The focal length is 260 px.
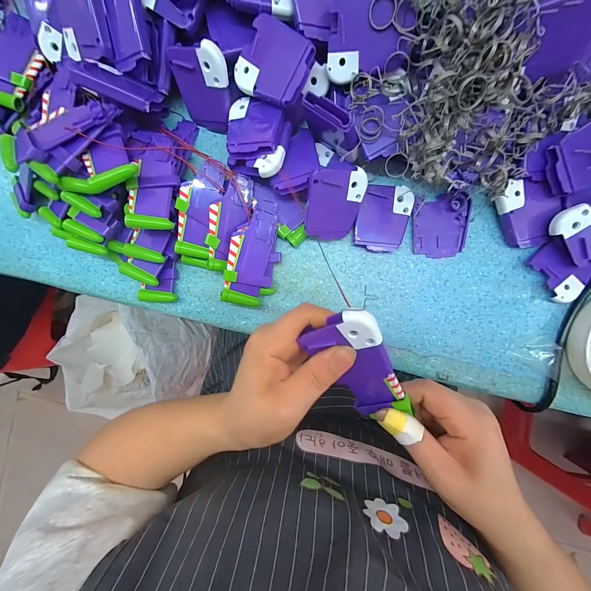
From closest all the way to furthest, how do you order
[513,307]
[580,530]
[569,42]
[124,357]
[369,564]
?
[369,564] → [569,42] → [513,307] → [124,357] → [580,530]

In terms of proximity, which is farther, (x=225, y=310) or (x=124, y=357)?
(x=124, y=357)

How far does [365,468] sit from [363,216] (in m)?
0.242

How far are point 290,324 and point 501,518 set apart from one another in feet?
0.639

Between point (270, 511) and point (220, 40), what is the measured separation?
37.5 centimetres

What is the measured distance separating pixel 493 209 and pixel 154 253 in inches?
12.77

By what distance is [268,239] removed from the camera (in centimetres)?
24.4

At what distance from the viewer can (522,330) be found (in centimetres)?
24.9

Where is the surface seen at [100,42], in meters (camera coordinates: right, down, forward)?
(-0.161, -0.209, 0.213)

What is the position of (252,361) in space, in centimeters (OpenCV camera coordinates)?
(-2.9, 4.4, 17.4)

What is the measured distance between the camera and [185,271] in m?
0.272

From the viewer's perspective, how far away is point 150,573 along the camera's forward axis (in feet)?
0.534

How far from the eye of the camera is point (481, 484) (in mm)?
175

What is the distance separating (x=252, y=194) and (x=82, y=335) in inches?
27.38

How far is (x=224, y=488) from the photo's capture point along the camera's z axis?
214 mm

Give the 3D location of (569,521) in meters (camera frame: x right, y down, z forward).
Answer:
(1.044, 0.861, 0.986)

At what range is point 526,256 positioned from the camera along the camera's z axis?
248mm

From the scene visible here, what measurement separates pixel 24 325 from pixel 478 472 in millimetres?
827

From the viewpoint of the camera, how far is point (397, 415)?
19.8 centimetres

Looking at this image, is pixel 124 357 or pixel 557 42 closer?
pixel 557 42

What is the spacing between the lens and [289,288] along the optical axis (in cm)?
26.6

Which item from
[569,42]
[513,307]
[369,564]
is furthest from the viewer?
[513,307]

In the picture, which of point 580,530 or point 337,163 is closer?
point 337,163
